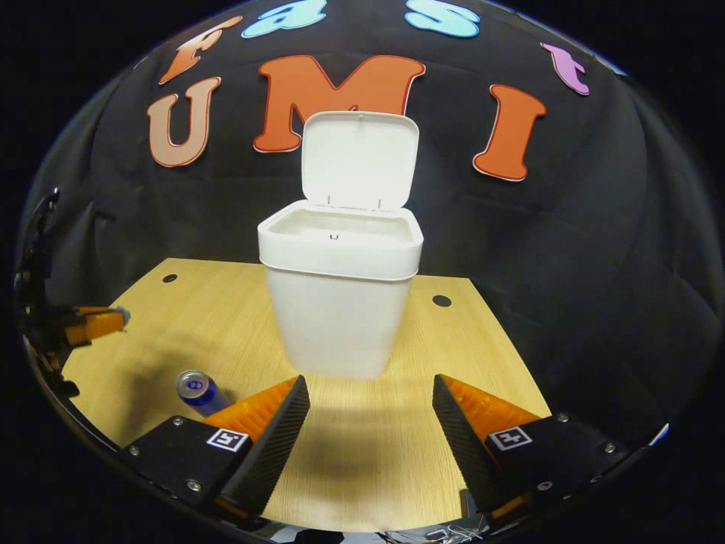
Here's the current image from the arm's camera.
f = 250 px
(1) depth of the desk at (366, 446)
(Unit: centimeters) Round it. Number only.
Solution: 25
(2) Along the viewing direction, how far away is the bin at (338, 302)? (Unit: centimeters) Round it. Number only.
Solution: 27
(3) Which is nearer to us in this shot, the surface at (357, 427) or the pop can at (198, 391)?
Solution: pop can at (198, 391)
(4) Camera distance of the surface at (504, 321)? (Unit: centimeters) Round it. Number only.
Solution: 72
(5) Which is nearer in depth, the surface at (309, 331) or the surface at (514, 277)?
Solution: surface at (309, 331)
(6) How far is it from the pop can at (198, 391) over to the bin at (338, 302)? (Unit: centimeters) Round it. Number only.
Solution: 22
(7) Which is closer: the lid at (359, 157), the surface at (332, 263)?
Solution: surface at (332, 263)
